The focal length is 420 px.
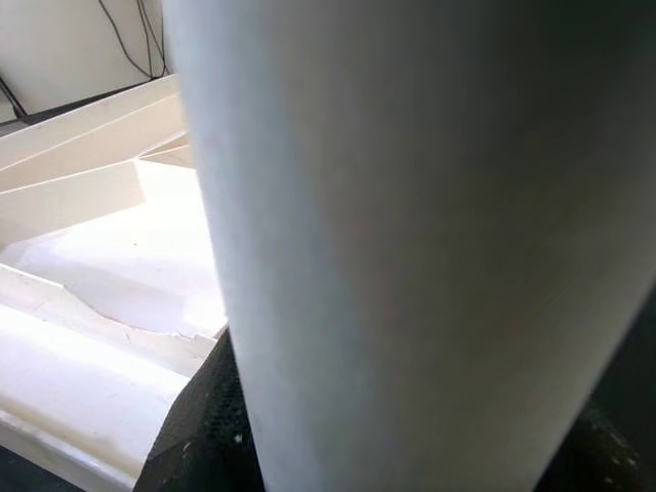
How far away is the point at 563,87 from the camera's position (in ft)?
0.123

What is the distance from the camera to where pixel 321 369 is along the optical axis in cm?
5.4

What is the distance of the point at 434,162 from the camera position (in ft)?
0.132

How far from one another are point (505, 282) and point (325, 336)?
2.2cm

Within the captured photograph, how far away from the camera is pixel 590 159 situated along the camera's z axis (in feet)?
0.133

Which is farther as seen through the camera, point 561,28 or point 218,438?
point 218,438

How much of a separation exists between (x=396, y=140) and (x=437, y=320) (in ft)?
0.070

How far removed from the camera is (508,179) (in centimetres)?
4.1

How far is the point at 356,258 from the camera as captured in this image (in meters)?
0.045

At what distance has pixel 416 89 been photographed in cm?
3.8

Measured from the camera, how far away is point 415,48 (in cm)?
3.6

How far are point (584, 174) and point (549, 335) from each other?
0.021 meters

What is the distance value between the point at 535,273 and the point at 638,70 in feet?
0.070

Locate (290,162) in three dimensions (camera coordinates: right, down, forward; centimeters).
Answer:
(-0.4, -0.9, 4.4)

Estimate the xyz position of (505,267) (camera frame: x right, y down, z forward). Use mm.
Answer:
(19, 3, 45)

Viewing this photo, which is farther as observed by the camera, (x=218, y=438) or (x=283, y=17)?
(x=218, y=438)

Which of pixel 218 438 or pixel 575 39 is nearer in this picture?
pixel 575 39

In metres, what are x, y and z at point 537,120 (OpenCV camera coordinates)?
(0.020, -0.012, 0.039)

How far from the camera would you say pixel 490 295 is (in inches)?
1.83

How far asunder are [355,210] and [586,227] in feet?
0.082
